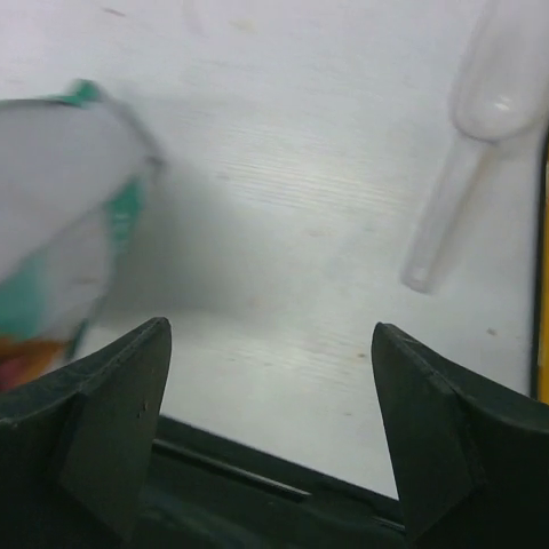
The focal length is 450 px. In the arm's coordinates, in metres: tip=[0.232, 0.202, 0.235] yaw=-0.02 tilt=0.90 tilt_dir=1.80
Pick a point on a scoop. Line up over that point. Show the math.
Scoop: pixel (523, 39)
Going straight down, the gripper lands at: (355, 295)
Offset right in the picture ≈ 0.121 m
Offset up in the picture ≈ 0.187 m
Picture right, in the arm's axes = (cos(yaw), sin(yaw)) = (cos(-0.02), sin(-0.02)) = (1.000, -0.020)
Picture up, in the arm's axes = (-sin(yaw), cos(yaw)) = (0.020, 1.000)
Move = offset right × picture right + offset up × picture up = 0.121 × (1.000, -0.020) + 0.187 × (0.020, 1.000) = (0.125, 0.185) m
Goal = tip + move = (0.232, 0.202) + (0.125, 0.185) = (0.357, 0.387) m
Distance to move = √(0.125² + 0.185²) = 0.223 m
Lined up to begin with (within 0.02 m)? 0.223 ≥ 0.02, so no
